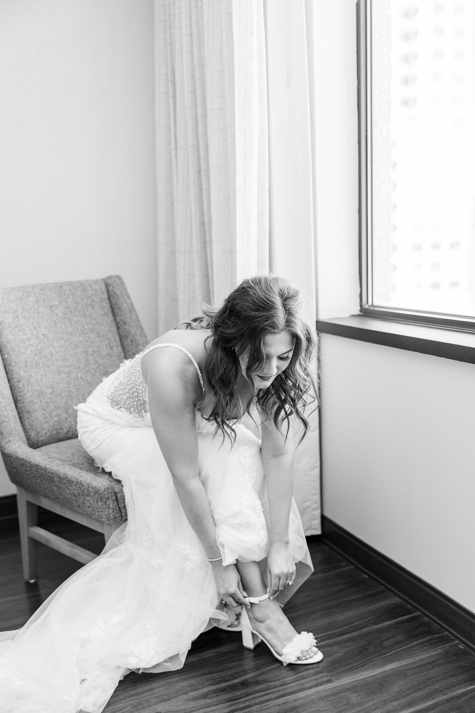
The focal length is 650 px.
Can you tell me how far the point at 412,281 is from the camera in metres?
2.09

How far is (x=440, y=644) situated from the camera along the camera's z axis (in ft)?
5.63

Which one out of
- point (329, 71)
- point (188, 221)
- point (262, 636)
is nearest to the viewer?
point (262, 636)

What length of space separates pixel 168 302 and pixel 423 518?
1408 millimetres

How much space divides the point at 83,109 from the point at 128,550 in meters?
1.79

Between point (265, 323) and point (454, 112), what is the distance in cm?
93

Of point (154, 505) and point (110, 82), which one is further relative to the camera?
point (110, 82)

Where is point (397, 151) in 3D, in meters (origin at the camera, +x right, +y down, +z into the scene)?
(0.51, -0.65, 2.09)

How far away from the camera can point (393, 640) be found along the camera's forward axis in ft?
5.72

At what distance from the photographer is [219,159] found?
90.4 inches

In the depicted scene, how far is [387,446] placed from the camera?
197 cm

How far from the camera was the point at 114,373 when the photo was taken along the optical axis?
2102 millimetres

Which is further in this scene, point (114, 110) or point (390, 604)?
point (114, 110)

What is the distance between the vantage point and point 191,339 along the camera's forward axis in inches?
64.6

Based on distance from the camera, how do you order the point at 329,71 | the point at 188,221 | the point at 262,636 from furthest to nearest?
the point at 188,221 > the point at 329,71 > the point at 262,636

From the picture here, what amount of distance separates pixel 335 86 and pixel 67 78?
3.69 feet

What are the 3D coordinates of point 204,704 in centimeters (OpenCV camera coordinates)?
(-8, 82, 153)

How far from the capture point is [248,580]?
1695 mm

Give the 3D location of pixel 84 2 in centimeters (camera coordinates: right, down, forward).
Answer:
(-61, -141, 260)

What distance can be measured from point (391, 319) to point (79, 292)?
1.15 meters

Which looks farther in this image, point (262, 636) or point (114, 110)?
point (114, 110)

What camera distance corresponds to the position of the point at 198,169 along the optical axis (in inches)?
97.6

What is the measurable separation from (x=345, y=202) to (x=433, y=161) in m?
0.35
